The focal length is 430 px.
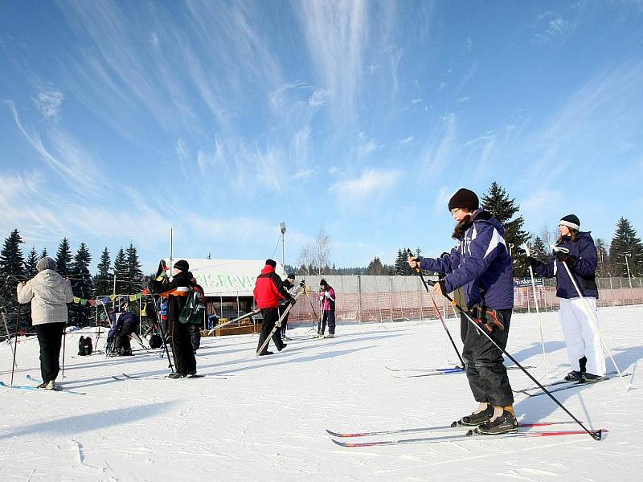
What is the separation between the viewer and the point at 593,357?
5.08 m

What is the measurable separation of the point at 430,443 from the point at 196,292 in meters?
5.16

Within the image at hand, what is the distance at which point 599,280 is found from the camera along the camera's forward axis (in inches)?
1336

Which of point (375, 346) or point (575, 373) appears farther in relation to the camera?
point (375, 346)

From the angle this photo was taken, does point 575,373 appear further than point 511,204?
No

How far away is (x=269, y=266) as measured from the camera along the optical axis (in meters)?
9.49

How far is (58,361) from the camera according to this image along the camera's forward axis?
600 cm

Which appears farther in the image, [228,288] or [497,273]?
[228,288]

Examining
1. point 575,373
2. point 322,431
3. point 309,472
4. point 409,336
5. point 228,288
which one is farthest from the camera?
point 228,288

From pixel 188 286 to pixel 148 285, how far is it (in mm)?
676

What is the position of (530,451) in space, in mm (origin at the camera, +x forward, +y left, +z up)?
(2730, -1317, -1328)

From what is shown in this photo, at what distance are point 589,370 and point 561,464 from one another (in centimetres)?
319

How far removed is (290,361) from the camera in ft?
26.4

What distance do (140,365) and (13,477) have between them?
20.3ft

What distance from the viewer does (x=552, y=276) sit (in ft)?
18.1

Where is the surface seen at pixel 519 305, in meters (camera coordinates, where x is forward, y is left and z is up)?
(27.55, -12.58, -4.11)

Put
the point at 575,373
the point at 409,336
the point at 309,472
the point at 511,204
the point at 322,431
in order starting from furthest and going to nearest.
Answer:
1. the point at 511,204
2. the point at 409,336
3. the point at 575,373
4. the point at 322,431
5. the point at 309,472

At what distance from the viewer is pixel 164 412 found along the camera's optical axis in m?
4.18

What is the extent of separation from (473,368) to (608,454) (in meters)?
1.05

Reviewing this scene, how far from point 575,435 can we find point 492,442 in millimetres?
593

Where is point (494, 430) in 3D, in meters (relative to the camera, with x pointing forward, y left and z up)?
(3.06, -1.22, -1.34)

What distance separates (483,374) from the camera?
129 inches

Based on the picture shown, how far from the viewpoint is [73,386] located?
6.10 metres
